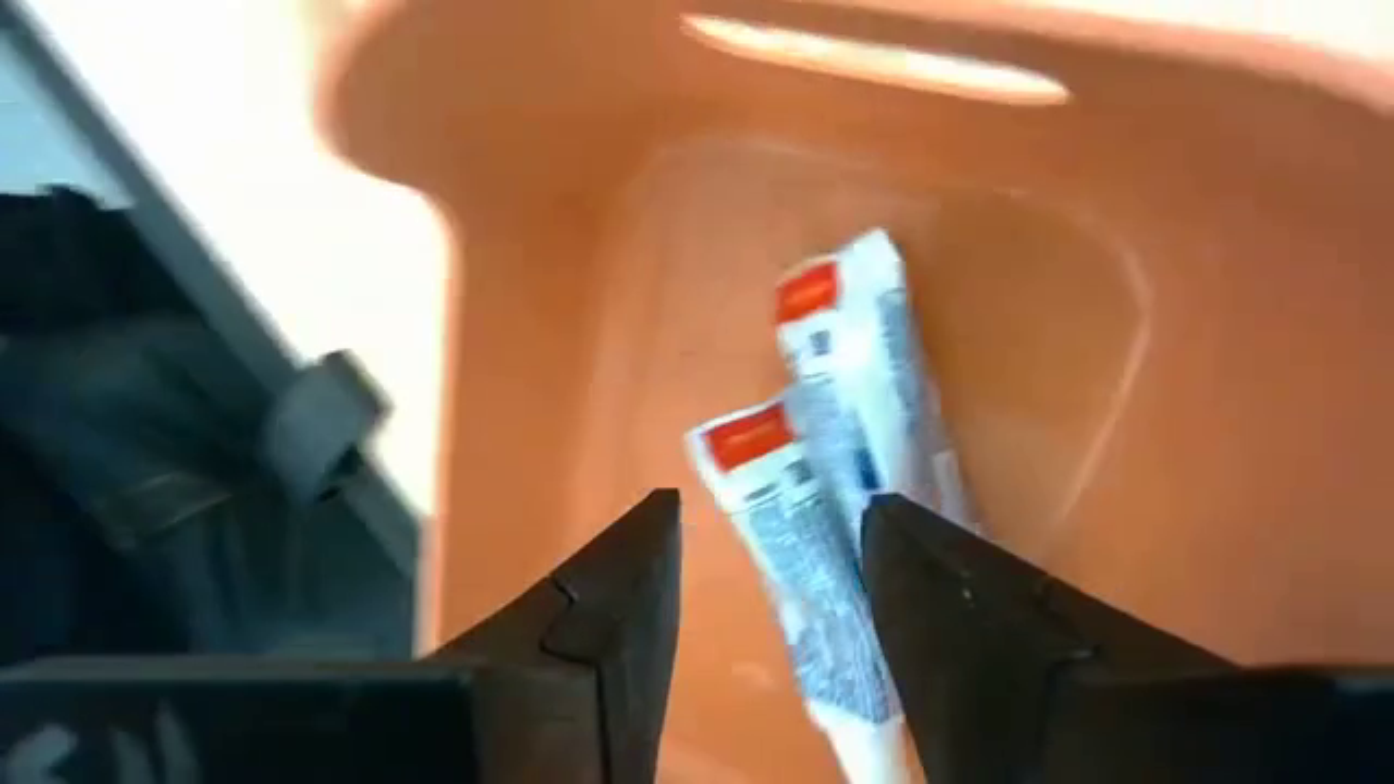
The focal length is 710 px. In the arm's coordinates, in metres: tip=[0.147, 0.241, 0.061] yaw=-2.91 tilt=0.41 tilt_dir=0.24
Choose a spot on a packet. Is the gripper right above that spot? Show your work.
Packet: at (863, 395)
Going straight down, the gripper lands at: (834, 420)
Gap right in the picture ≈ 0.006 m
Gap up in the picture ≈ 0.007 m
Picture right, in the arm's axes = (cos(yaw), sin(yaw)) = (cos(-2.91), sin(-2.91)) = (-0.973, -0.230)
Picture up, in the arm's axes = (-sin(yaw), cos(yaw)) = (0.230, -0.973)
Move = gap right × picture right + gap up × picture up = 0.006 × (-0.973, -0.230) + 0.007 × (0.230, -0.973) = (-0.004, -0.008) m
Target = tip + move = (0.147, 0.241) + (-0.004, -0.008) = (0.143, 0.233) m
Length of the move = √((-0.004)² + (-0.008)²) = 0.009 m
Lined up (within 0.02 m)? 0.009 < 0.02, so yes
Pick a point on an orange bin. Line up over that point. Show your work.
Orange bin: at (1140, 218)
Going straight down, the gripper lands at: (834, 420)
Gap right in the picture ≈ 0.049 m
Gap up in the picture ≈ 0.042 m
Picture right, in the arm's axes = (cos(yaw), sin(yaw)) = (cos(-2.91), sin(-2.91)) = (-0.973, -0.230)
Picture up, in the arm's axes = (-sin(yaw), cos(yaw)) = (0.230, -0.973)
Move = gap right × picture right + gap up × picture up = 0.049 × (-0.973, -0.230) + 0.042 × (0.230, -0.973) = (-0.038, -0.052) m
Target = tip + move = (0.147, 0.241) + (-0.038, -0.052) = (0.109, 0.189) m
Length of the move = √((-0.038)² + (-0.052)²) = 0.064 m
Lined up already (within 0.02 m)? 0.064 ≥ 0.02, so no
